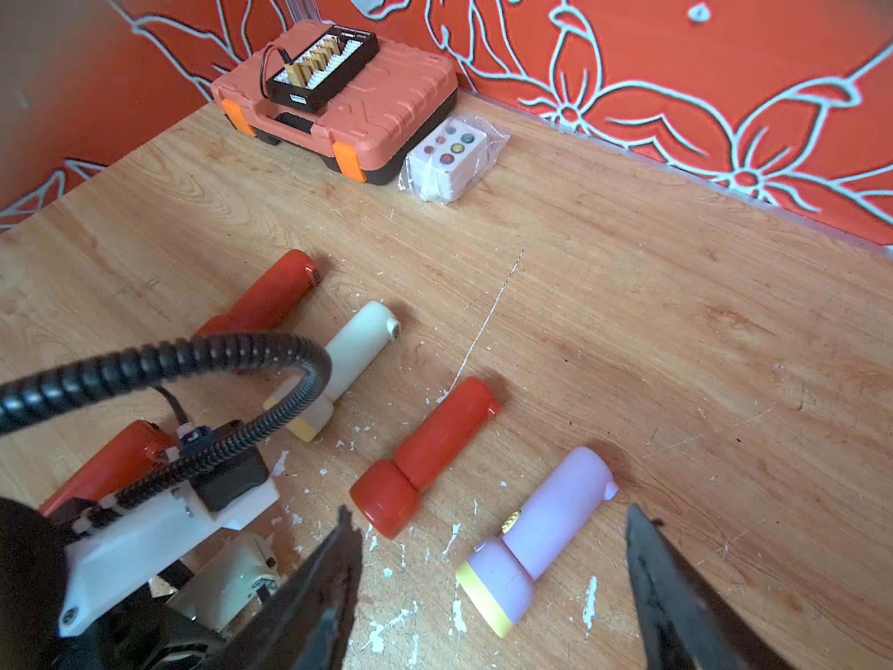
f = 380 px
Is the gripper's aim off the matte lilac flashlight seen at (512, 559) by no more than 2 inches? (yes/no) No.
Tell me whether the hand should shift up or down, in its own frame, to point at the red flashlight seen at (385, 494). Down.
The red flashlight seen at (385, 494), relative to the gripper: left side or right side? Left.
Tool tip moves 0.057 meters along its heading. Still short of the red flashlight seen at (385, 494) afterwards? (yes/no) Yes.
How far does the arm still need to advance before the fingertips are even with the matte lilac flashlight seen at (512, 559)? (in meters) 0.090 meters.
